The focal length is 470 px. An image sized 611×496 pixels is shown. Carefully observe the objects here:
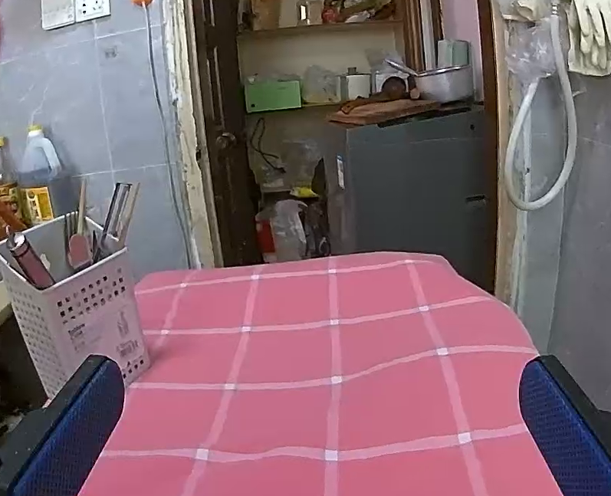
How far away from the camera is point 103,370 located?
10.3 centimetres

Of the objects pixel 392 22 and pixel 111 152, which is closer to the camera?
pixel 111 152

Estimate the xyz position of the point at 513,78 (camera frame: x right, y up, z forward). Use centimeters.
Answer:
(44.9, 36.3, 90.3)

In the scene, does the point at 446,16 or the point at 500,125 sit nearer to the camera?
the point at 500,125

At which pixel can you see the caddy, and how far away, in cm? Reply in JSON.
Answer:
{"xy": [77, 300], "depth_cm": 38.5}

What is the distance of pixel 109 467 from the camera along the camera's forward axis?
0.326 m

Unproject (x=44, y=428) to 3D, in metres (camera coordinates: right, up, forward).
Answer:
(-0.052, -0.037, 0.079)

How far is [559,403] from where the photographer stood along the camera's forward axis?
0.088 metres

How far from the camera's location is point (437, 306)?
521mm

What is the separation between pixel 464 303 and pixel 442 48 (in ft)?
4.375

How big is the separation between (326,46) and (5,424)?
2.034 metres

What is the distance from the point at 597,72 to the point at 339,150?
32.98 inches

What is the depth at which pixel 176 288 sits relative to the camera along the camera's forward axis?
0.633m

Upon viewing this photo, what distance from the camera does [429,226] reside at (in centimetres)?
139.6

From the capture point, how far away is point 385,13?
2023 mm

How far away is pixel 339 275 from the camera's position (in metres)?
0.610

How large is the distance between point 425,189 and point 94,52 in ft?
3.188

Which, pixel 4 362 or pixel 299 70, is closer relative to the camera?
pixel 4 362
